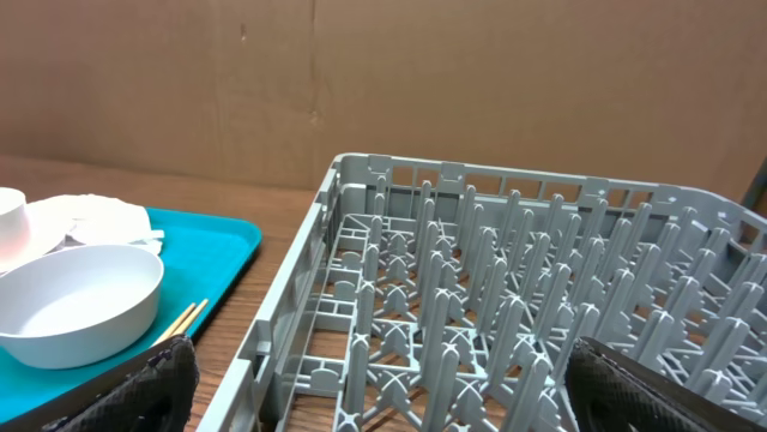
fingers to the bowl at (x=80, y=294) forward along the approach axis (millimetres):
211
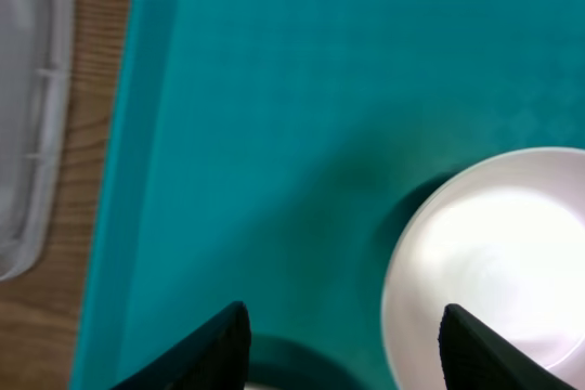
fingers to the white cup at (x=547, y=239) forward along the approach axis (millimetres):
70
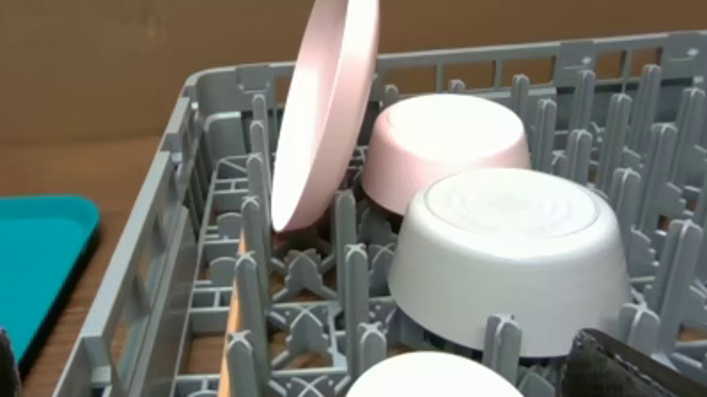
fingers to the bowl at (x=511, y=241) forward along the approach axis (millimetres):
138
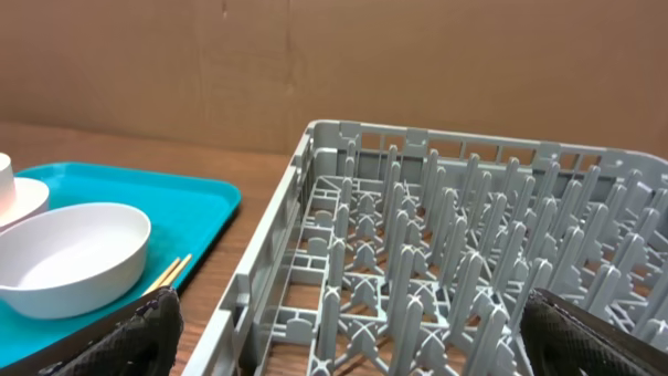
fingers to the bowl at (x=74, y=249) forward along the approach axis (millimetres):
212
